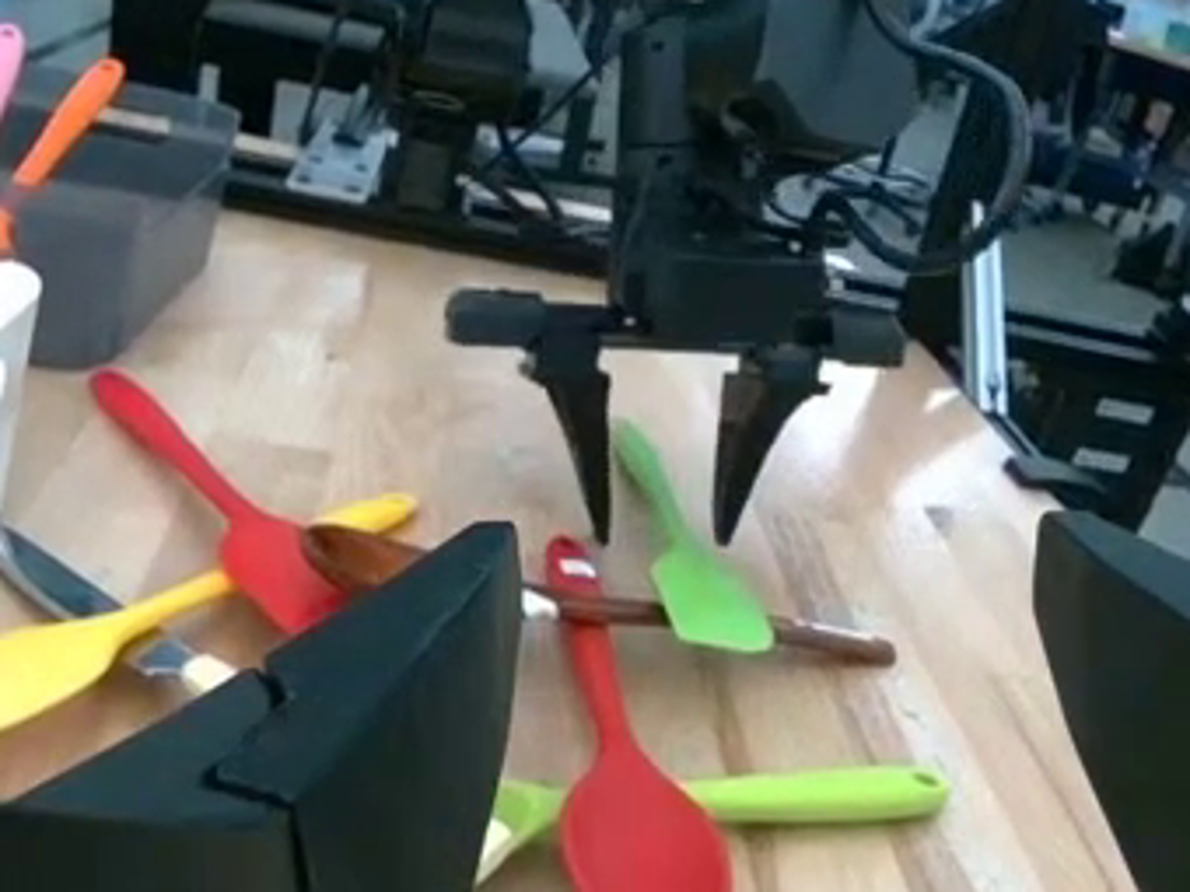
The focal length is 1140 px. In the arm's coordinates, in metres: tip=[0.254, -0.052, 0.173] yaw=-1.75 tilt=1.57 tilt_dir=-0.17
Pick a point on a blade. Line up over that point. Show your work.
Blade: at (64, 592)
Spot straight below the gripper: below the picture
Offset right in the picture ≈ -0.159 m
Offset up in the picture ≈ 0.202 m
Picture right, in the arm's axes = (cos(yaw), sin(yaw)) = (cos(-1.75), sin(-1.75)) = (-0.178, -0.984)
Picture up, in the arm's axes = (-sin(yaw), cos(yaw)) = (0.984, -0.178)
Move = offset right · picture right + offset up · picture up = -0.159 · (-0.178, -0.984) + 0.202 · (0.984, -0.178) = (0.227, 0.121) m
Target = tip + move = (0.254, -0.052) + (0.227, 0.121) = (0.481, 0.069) m
Distance to move = √(0.227² + 0.121²) = 0.257 m
Lined up already (within 0.02 m)? 0.257 ≥ 0.02, so no
